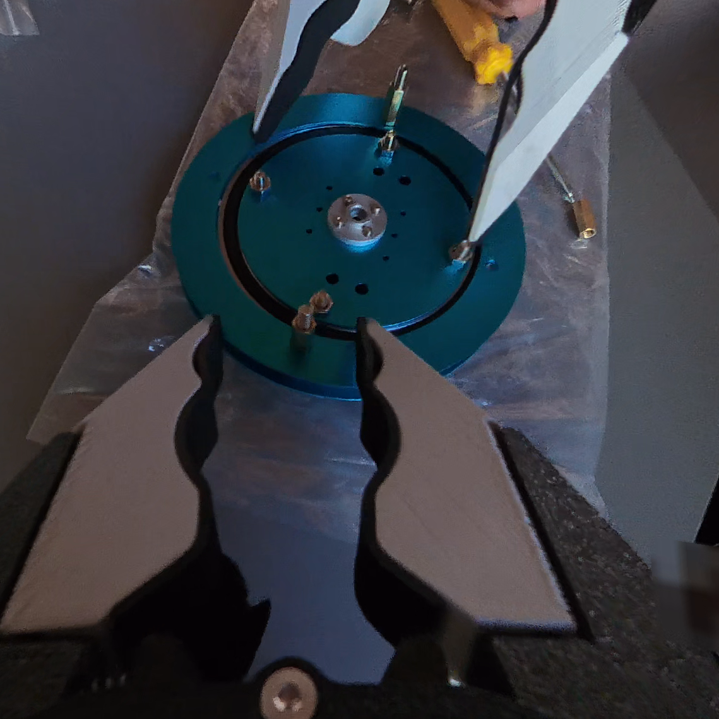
which of point (663, 211) and point (59, 483) does the camera see from farther away
Answer:
Point (663, 211).
quick q: point (590, 372) under 0.09 metres from the cam? Write 1 for yes and 0 for no.
Answer:
0
What's the depth of point (433, 25) in this frame?
Answer:
0.264 metres.
Which one's further back, point (53, 605) or point (531, 143)?
Answer:
Point (531, 143).
Need depth of point (524, 556) from the camera.
Answer:
0.073 metres.
